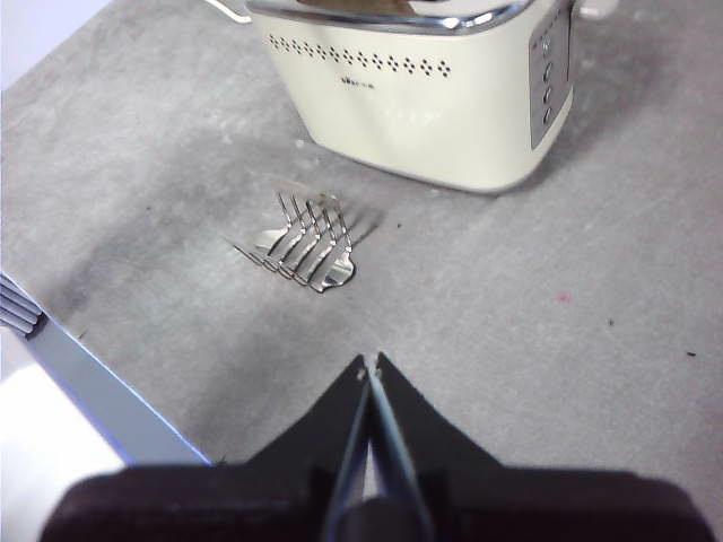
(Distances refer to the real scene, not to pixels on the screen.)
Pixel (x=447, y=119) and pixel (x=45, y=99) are 69 centimetres apart.
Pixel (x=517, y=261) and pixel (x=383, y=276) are 11 centimetres apart.
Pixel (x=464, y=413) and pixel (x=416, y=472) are 30 centimetres apart.
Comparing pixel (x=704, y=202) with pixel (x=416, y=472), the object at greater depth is pixel (x=704, y=202).
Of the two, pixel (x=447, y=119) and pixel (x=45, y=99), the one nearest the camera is pixel (x=447, y=119).
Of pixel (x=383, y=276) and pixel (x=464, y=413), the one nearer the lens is pixel (x=464, y=413).
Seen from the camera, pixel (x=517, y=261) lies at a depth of 41 centimetres.
